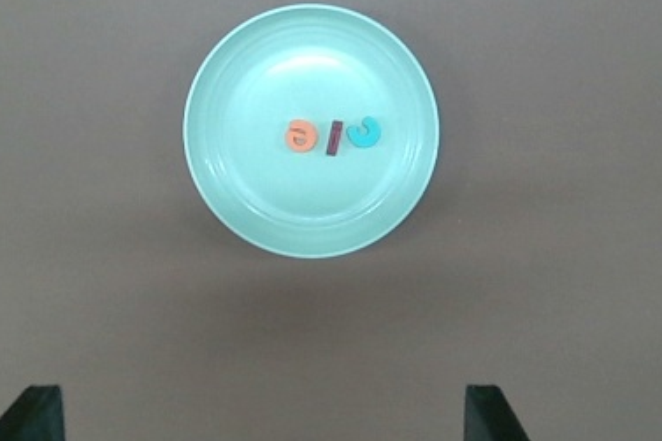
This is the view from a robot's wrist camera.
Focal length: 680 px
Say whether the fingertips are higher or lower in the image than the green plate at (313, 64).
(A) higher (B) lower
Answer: (B)
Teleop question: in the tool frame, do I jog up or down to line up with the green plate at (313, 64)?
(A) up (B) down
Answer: (A)
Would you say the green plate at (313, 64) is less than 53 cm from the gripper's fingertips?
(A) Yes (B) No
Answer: (A)
